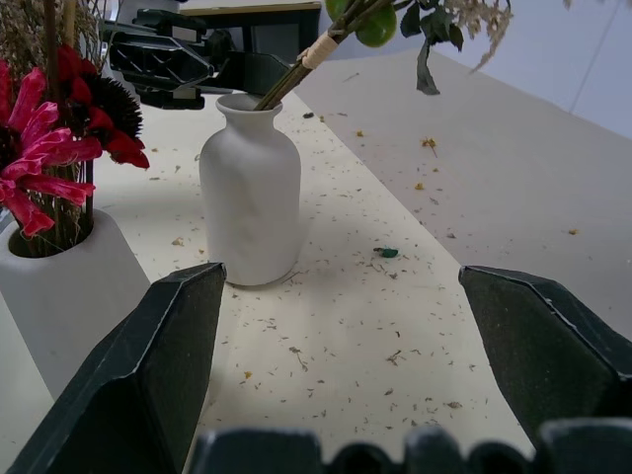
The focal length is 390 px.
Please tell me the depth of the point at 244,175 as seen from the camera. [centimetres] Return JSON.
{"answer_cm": 25.1}
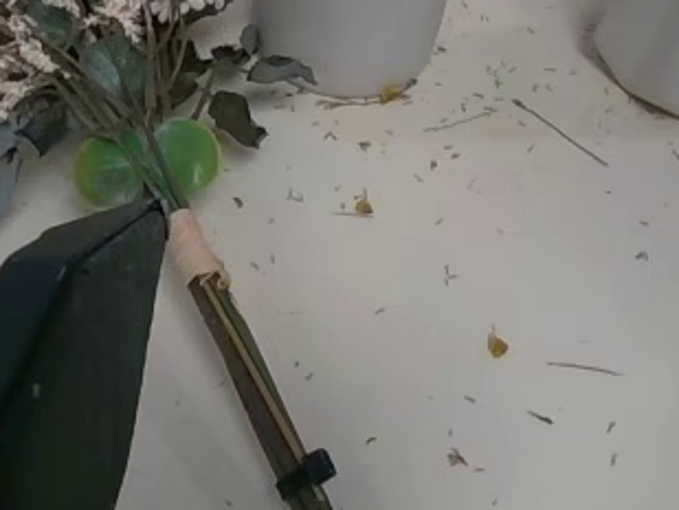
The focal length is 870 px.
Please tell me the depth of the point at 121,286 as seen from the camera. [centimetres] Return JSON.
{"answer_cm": 9.0}
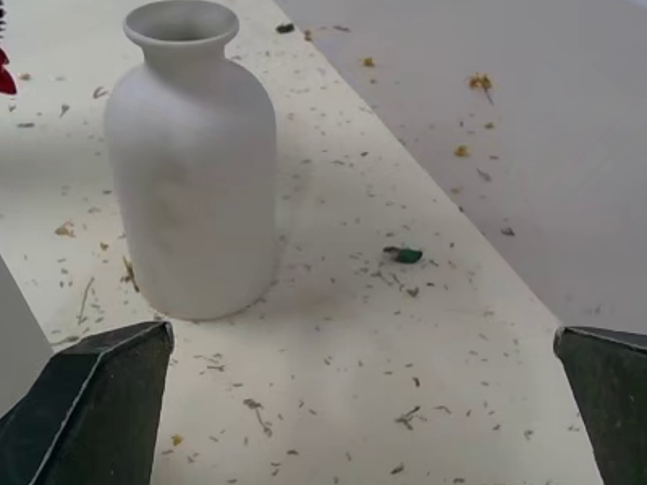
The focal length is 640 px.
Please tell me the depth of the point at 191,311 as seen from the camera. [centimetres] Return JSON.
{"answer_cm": 30.9}
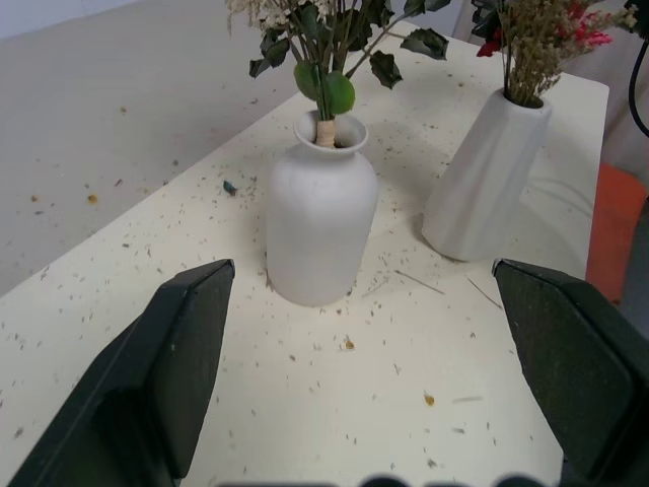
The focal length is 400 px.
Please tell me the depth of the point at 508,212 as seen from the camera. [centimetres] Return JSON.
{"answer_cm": 32.7}
